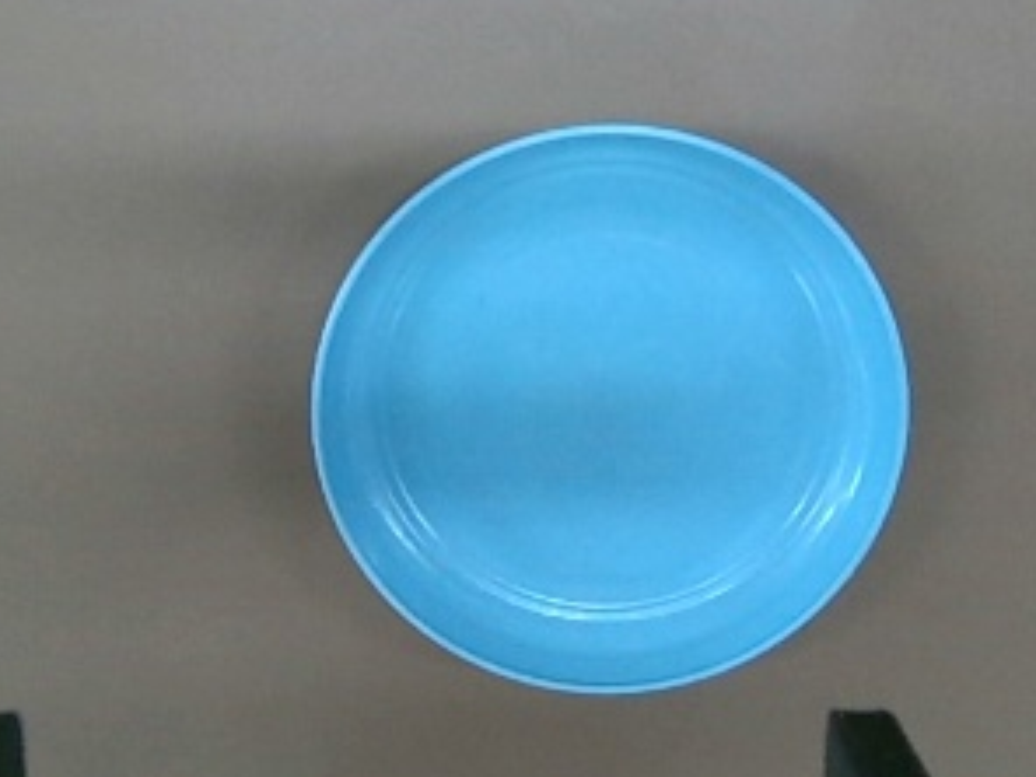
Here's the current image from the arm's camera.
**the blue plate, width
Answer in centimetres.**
19.8 centimeters.

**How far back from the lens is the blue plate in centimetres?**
46.9 centimeters.

